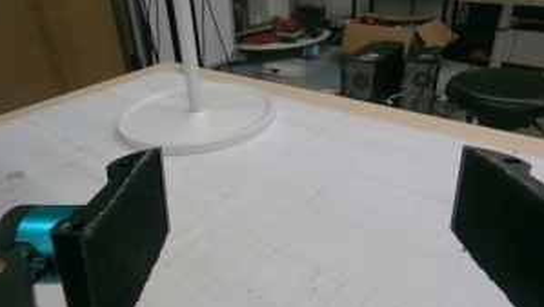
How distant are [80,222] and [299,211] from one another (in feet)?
0.946

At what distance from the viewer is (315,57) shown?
3299mm

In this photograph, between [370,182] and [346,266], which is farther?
[370,182]

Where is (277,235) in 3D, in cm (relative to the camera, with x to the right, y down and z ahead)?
(0.5, 6.7, 32.1)

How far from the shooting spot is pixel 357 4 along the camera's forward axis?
12.280ft

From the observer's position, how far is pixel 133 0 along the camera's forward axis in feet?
7.255

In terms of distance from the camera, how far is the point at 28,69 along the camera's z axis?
69.77 inches

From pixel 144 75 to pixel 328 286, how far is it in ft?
2.140

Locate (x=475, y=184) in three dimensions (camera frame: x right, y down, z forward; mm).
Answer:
(47, 7, 91)

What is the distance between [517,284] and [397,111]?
1.556ft

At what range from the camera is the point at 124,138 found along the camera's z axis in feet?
1.585

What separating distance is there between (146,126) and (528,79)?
1157 mm

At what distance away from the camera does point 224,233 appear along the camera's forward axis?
326 millimetres

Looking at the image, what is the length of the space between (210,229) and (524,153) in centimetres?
33.3

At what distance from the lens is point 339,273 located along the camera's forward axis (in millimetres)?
282

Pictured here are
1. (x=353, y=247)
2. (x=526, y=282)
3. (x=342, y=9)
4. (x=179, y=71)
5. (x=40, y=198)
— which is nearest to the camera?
(x=526, y=282)

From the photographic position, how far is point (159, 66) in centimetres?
84.4

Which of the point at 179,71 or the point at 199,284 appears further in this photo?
the point at 179,71

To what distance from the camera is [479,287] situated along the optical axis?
26.4 centimetres

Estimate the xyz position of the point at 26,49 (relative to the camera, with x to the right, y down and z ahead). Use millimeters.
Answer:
(-1091, -462, 1742)

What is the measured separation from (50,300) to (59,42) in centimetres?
189.4

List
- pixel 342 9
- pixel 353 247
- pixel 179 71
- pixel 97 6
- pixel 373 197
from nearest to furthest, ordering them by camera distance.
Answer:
pixel 353 247 < pixel 373 197 < pixel 179 71 < pixel 97 6 < pixel 342 9

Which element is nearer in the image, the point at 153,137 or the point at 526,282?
the point at 526,282
